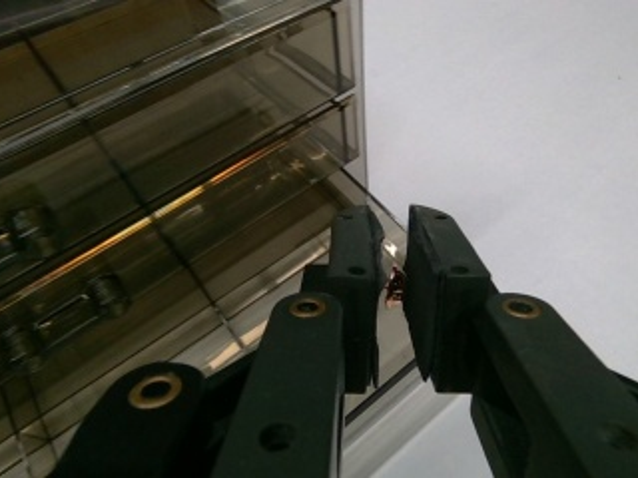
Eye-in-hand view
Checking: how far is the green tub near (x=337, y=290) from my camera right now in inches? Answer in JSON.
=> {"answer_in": null}
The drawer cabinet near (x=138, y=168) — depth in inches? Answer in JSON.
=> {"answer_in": 4.8}
